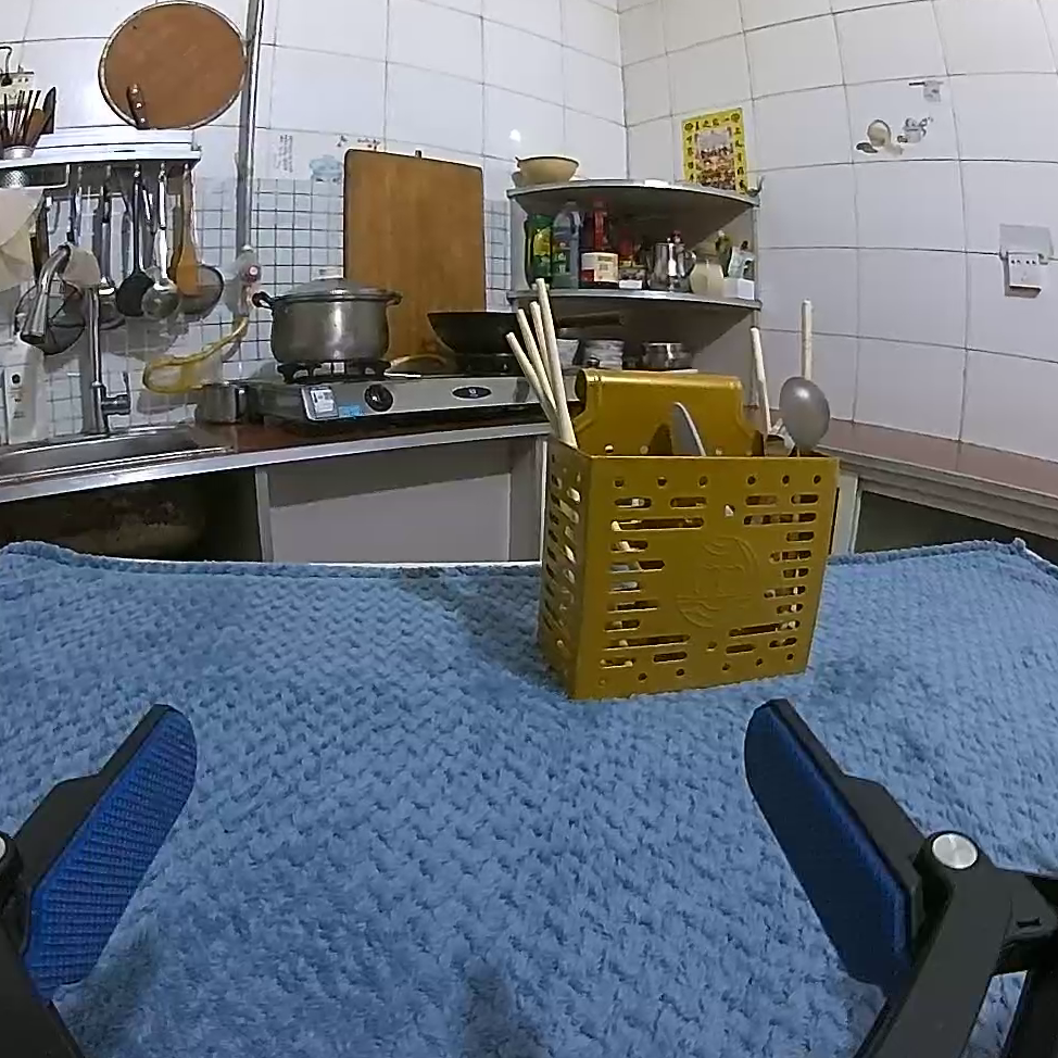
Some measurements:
Query: Were the pot at column 324, row 323 exchanged with an item placed at the very middle of the picture, in which direction, right or left, would the pot at column 324, row 323 be carried?
Result: Right
Query: Which way, left or right, is the correct direction to pan the camera to centre the pot at column 324, row 323?
Result: Left
